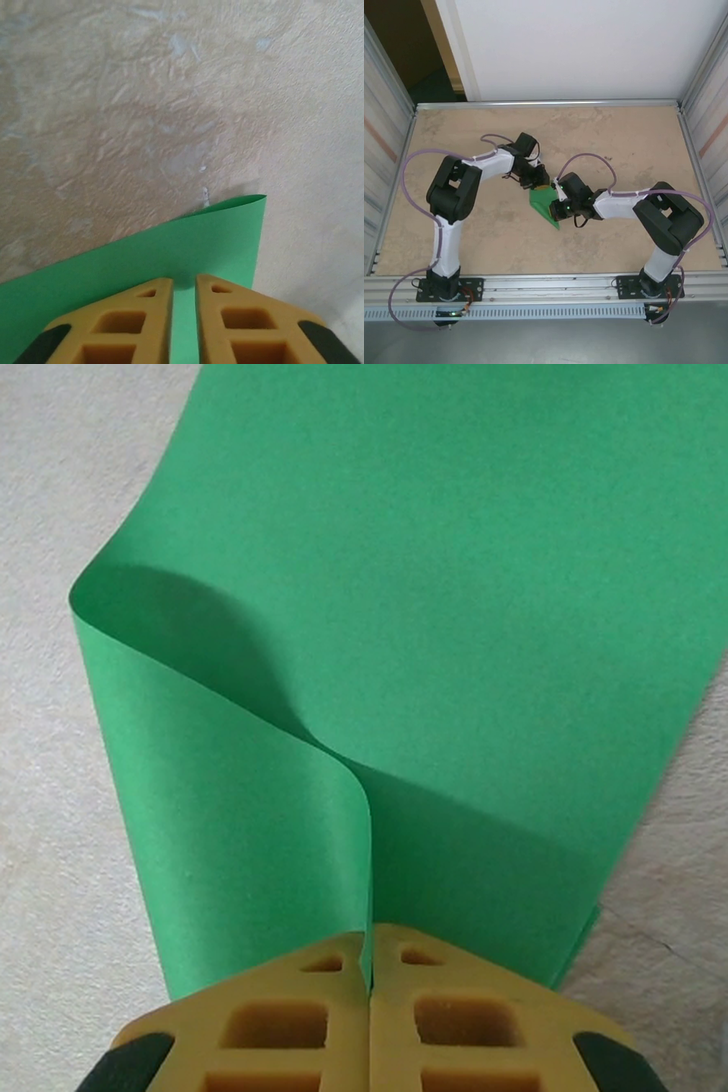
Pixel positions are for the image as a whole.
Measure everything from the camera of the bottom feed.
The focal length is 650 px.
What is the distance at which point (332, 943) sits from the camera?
0.085 m

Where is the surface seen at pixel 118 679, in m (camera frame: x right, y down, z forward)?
(-0.045, -0.009, 0.117)

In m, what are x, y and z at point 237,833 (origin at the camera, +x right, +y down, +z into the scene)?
(-0.020, 0.017, 0.103)

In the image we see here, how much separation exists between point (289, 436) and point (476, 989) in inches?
3.34

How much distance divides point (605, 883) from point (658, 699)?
2.4 centimetres

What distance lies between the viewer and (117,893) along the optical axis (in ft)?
0.390

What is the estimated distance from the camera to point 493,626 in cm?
8.7

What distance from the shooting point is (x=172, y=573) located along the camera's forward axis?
11.2cm

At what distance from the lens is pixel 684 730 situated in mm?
80

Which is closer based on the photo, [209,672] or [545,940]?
[545,940]

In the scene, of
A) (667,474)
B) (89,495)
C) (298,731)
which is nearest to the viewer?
(667,474)

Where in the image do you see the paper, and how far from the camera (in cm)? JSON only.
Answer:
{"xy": [506, 584], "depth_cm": 8.6}

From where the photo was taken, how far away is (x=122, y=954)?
0.386 feet

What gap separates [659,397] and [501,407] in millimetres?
20

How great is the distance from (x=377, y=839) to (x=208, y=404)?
0.079 m

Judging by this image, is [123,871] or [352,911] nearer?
[352,911]

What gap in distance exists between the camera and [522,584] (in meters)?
0.085

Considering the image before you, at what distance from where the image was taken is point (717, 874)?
0.078 m
